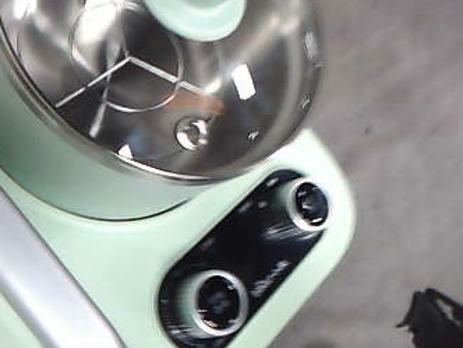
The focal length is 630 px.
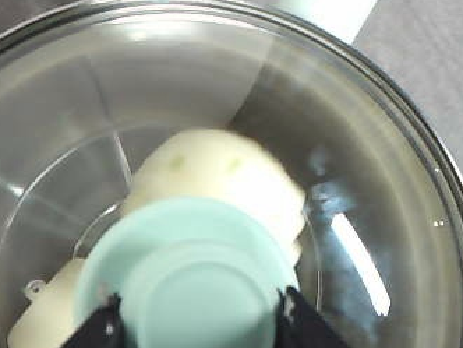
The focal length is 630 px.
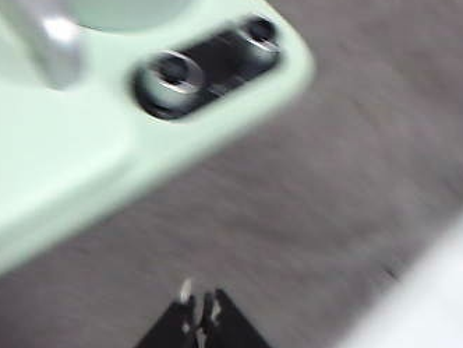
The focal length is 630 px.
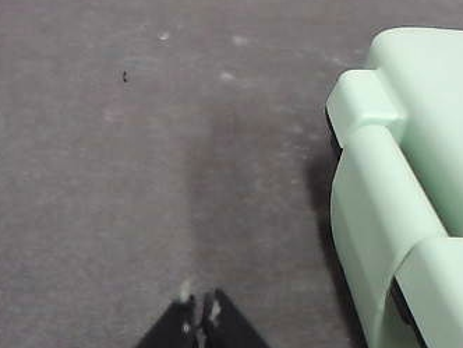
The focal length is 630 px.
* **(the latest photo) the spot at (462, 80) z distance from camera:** 0.292 m
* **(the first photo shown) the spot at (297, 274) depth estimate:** 0.373 m
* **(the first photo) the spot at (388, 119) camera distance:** 0.523 m
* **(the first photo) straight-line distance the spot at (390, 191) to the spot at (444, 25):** 0.187 m
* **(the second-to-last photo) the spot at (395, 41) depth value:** 0.616 m
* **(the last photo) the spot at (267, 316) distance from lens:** 0.280 m
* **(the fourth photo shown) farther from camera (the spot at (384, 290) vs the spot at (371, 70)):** the spot at (371, 70)
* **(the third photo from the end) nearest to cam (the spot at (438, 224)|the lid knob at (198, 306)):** the lid knob at (198, 306)
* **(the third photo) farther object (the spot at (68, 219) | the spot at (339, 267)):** the spot at (339, 267)
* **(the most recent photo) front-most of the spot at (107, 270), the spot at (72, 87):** the spot at (107, 270)
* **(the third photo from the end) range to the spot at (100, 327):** 0.104 m
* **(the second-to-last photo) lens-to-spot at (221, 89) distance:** 0.422 m
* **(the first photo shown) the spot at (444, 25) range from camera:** 0.590 m
